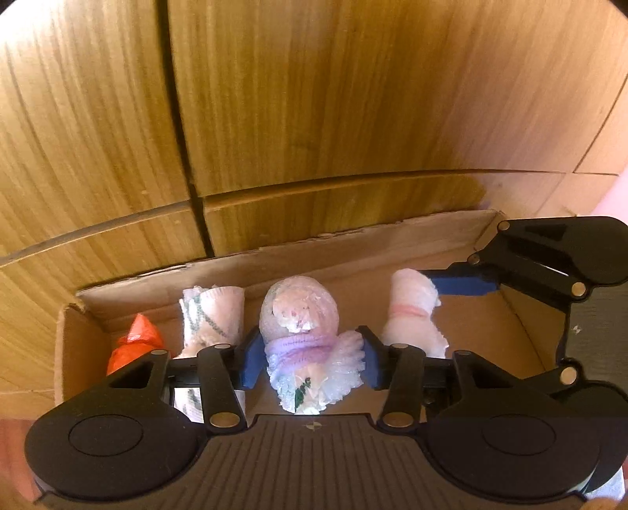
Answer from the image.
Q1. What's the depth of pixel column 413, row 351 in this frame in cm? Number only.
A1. 9.7

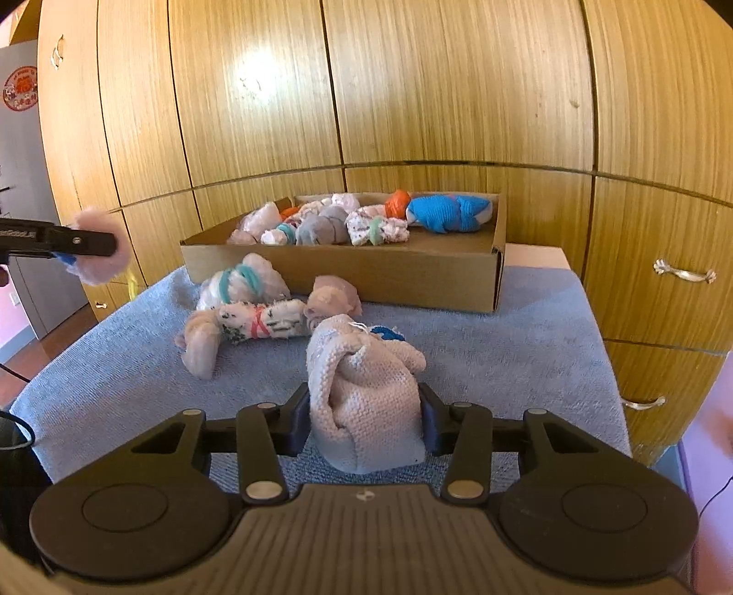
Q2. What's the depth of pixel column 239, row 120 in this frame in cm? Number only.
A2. 45.8

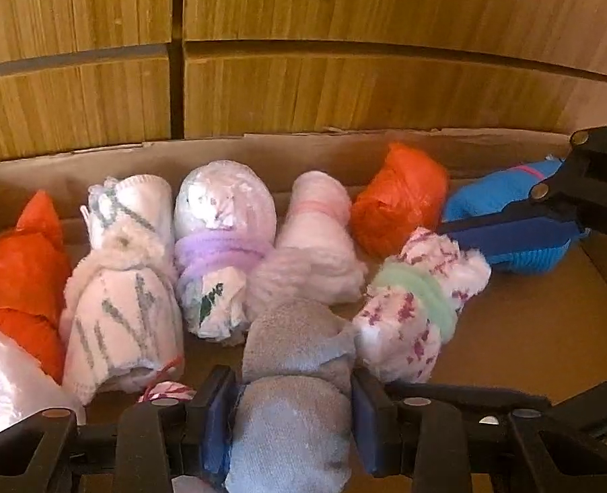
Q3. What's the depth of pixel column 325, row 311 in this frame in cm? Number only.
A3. 15.1

